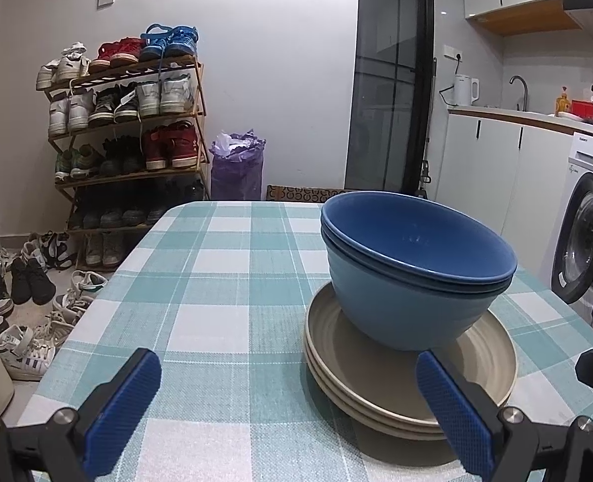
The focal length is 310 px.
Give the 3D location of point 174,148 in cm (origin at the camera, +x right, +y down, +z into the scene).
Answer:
(-44.7, -34.8, 102.8)

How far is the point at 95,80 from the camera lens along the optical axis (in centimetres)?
97.6

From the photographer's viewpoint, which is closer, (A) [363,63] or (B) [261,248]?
(B) [261,248]

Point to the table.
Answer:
[212,279]

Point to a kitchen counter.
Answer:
[540, 120]

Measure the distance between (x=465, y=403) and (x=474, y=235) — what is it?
0.777 ft

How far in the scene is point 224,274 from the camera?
38.5 cm

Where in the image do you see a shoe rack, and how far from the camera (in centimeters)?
(127,130), 108.9 centimeters

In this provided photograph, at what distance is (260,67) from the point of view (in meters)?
1.172

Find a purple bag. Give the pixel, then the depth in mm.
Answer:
(239, 165), 1019 mm

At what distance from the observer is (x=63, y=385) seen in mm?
180

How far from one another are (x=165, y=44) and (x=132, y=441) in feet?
3.880

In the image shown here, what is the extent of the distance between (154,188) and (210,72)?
56.7 cm

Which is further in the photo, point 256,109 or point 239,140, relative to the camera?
point 256,109

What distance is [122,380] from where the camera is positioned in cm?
7.6

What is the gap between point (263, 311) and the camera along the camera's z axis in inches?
12.52

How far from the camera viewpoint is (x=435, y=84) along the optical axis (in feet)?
6.043

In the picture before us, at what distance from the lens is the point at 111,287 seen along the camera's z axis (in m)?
0.328

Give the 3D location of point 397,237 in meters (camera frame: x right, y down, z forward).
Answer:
(0.104, -0.004, 0.305)

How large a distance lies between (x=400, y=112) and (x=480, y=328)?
6.725 ft

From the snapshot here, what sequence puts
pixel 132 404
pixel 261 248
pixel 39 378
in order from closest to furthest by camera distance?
pixel 132 404, pixel 261 248, pixel 39 378
